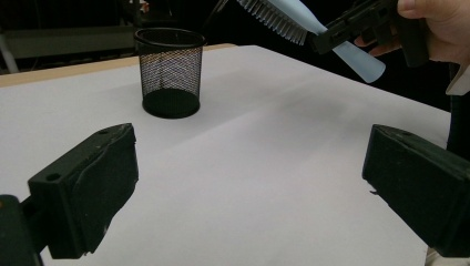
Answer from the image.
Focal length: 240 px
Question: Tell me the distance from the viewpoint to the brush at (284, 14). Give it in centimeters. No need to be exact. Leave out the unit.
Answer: 29

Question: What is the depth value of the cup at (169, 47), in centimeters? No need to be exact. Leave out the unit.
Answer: 27

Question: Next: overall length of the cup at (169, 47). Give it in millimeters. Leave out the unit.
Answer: 127

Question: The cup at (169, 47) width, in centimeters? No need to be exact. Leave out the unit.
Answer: 7

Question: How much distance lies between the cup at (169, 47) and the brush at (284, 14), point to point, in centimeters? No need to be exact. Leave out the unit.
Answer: 14

